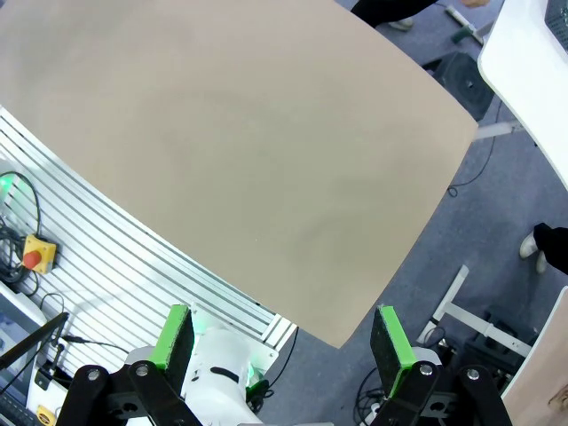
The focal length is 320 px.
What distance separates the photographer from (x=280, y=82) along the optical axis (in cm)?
56.7

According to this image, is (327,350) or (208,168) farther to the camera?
(327,350)

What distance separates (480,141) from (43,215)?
6.764 ft

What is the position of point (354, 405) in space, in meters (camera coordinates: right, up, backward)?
(0.410, -1.094, -1.650)

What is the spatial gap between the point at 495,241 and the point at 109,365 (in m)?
2.037

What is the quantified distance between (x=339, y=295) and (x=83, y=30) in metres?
0.779

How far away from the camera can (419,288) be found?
1.624m

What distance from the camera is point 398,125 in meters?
0.605

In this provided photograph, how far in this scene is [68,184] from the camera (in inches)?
25.48

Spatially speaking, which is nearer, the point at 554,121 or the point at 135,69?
the point at 135,69

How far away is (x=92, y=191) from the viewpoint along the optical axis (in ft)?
2.157

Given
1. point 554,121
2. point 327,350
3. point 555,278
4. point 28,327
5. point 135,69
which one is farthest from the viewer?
point 555,278

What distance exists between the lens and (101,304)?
26.84 inches

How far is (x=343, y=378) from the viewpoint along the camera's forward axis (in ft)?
5.318

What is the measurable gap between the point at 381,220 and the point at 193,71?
0.464m

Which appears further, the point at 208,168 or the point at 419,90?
the point at 419,90

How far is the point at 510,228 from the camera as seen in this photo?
1695 mm

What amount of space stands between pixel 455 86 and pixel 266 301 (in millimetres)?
1145

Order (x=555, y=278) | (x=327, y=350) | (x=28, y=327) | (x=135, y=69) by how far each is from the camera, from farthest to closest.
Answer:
(x=555, y=278)
(x=327, y=350)
(x=28, y=327)
(x=135, y=69)

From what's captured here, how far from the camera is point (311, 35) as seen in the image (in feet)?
1.864

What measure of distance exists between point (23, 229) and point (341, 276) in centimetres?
79.8

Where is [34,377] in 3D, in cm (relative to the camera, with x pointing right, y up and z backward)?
(-69.1, -43.3, -60.2)

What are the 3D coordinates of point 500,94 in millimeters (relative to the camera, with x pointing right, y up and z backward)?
(556, 326, -651)
